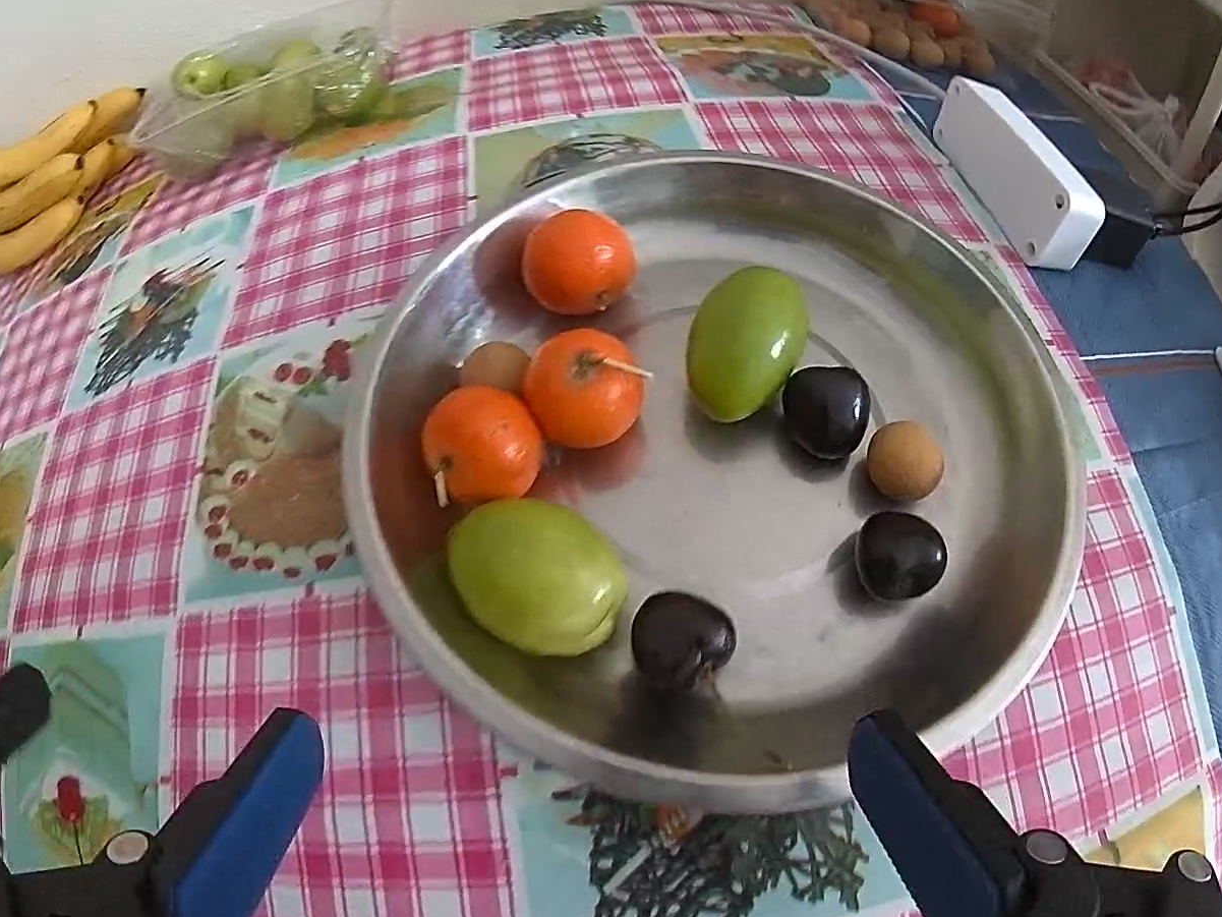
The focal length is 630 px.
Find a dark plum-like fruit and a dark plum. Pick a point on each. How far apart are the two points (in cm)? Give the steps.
Dark plum-like fruit: pixel (683, 637), depth ≈ 15.9 cm
Dark plum: pixel (824, 398), depth ≈ 18.0 cm
Gap across the image ≈ 8.4 cm
Depth gap = 18.0 - 15.9 = 2.1 cm
Straight-line distance = √(gap across the image² + depth gap²) = √(8.4² + 2.1²) = 8.7 cm
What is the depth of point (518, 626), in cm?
15.9
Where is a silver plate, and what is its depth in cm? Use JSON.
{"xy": [722, 513], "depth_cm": 19.3}
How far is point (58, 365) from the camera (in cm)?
27.1
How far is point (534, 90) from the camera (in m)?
0.298
